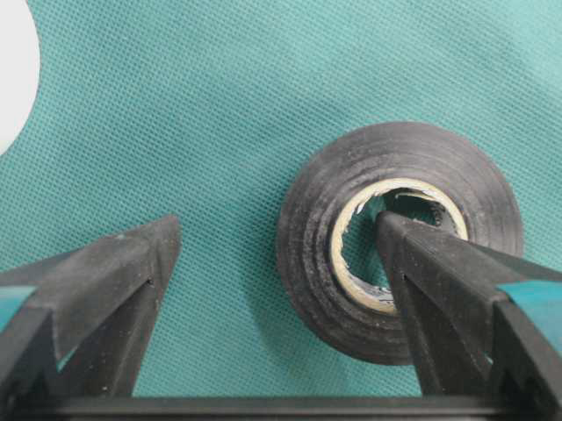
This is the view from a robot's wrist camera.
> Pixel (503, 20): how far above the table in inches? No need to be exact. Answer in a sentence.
Its height is 0 inches.
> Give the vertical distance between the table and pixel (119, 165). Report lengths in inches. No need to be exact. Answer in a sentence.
Its height is 0 inches.
